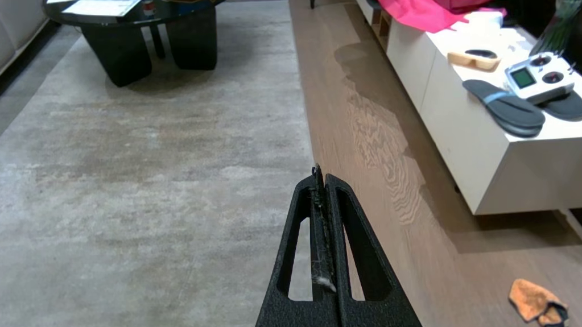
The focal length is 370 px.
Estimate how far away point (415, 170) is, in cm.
148.9
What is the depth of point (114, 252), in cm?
123.8
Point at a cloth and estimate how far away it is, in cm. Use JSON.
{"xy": [539, 305], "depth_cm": 105.6}
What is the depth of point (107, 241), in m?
1.268
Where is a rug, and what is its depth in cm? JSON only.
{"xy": [104, 233], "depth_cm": 129.2}
